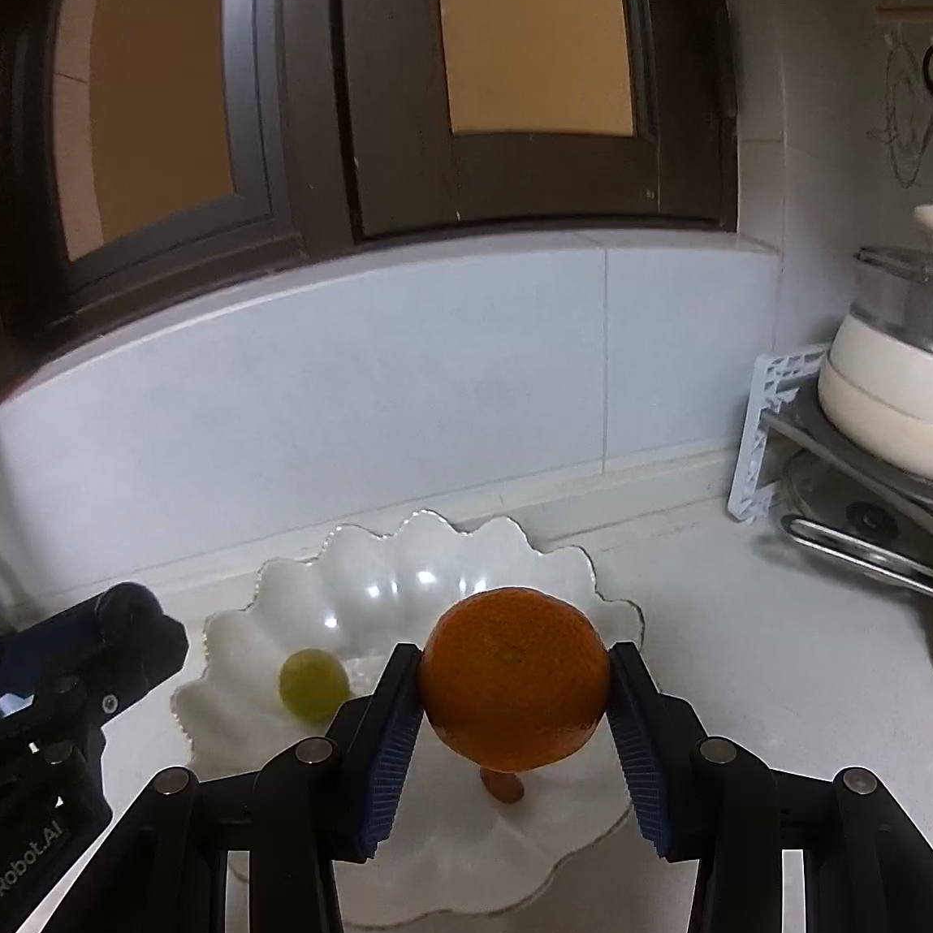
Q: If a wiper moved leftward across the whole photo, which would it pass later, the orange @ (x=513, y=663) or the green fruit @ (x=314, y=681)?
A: The green fruit.
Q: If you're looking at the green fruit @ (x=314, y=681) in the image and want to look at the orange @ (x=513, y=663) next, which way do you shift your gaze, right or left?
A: Right.
